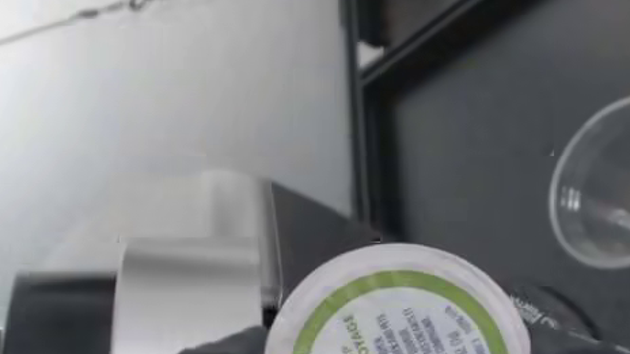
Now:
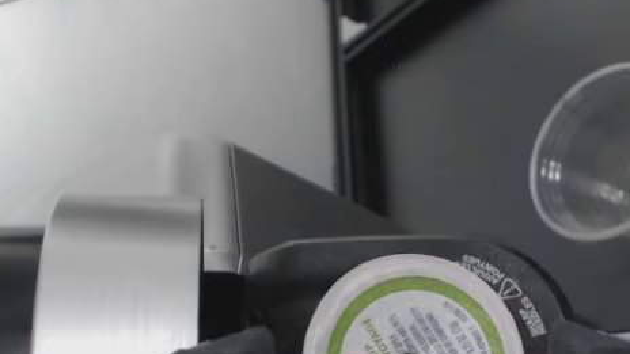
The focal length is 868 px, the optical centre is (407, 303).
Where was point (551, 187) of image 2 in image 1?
[571, 216]
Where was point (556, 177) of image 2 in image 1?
[575, 205]
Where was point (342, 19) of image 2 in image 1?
[360, 44]
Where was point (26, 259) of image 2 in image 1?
[101, 302]
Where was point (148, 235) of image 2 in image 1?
[212, 279]
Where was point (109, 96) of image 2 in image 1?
[134, 123]
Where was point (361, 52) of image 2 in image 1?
[379, 77]
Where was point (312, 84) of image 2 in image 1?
[331, 109]
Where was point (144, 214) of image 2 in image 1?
[207, 260]
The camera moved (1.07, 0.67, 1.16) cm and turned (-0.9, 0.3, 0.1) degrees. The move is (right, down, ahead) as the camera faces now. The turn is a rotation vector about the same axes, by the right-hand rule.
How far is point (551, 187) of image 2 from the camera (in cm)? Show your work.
In image 1: (571, 216)
Lens distortion: small
Without the rotation = (571, 216) rotated by (0.9, -0.3, -0.1) degrees = (566, 202)
Disparity in x = 566 - 551 = 15 px
Pixels from centre = 566 - 407 = 159 px
Depth = (focal length * move right - pixels from centre * move ahead) / disparity = (868 * 1.07 - 159 * 1.16) / 15 = (928.76 - 184.44) / 15 = 744.32 / 15 = 49.6 cm
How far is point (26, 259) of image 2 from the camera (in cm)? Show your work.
In image 1: (101, 302)
Lens distortion: small
Without the rotation = (101, 302) rotated by (0.9, -0.3, -0.1) degrees = (96, 289)
Disparity in x = 96 - 26 = 70 px
Pixels from centre = 96 - 407 = -311 px
Depth = (focal length * move right - pixels from centre * move ahead) / disparity = (868 * 1.07 - (-311) * 1.16) / 70 = (928.76 - (-360.76)) / 70 = 1289.52 / 70 = 18.4 cm
